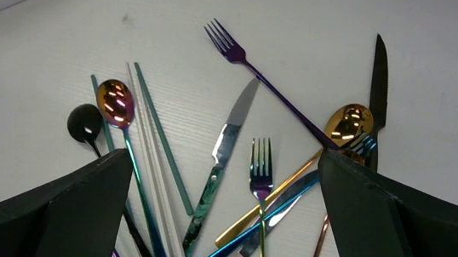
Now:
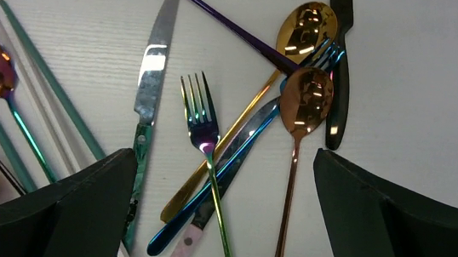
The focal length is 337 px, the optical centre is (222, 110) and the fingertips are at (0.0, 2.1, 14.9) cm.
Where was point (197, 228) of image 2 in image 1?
out of view
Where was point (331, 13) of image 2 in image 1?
[369, 114]
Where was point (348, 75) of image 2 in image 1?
[377, 163]
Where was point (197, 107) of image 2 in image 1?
[259, 163]
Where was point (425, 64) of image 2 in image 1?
[439, 166]
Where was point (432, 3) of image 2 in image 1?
[448, 121]
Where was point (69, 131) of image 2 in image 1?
[161, 161]
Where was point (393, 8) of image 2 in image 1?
[417, 119]
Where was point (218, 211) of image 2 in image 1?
[261, 246]
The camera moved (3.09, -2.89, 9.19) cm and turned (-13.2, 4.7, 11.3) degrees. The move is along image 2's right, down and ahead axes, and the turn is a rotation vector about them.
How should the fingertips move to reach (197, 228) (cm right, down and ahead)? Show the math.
Match in image 1: out of view, so can't triangulate
Depth by eye: about 25.3 cm
Right of the camera = (x - centre x) * depth / focal length = (197 - 222) * 25.3 / 337 = -1.9 cm
Down from the camera = (y - centre y) * depth / focal length = (228 - 110) * 25.3 / 337 = 8.9 cm
Offset = (right, down, depth) - fingertips = (-1.9, 8.9, 25.3) - (0.0, 2.1, 14.9) = (-1.9, 6.8, 10.4) cm
Would the fingertips close on that exact spot? no
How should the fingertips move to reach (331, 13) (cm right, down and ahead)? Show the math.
Match in image 1: (369, 114)
Lens distortion: small
With the camera's turn undone = (369, 114) rotated by (13.2, -4.7, -11.3) degrees = (332, 10)
Disparity in y = 10 - 13 = -3 px, too small to triangulate
Depth by eye: about 25.3 cm
Right of the camera = (x - centre x) * depth / focal length = (331 - 222) * 25.3 / 337 = 8.2 cm
Down from the camera = (y - centre y) * depth / focal length = (13 - 110) * 25.3 / 337 = -7.3 cm
Offset = (right, down, depth) - fingertips = (8.2, -7.3, 25.3) - (0.0, 2.1, 14.9) = (8.2, -9.4, 10.4) cm
Would the fingertips close on that exact spot? no
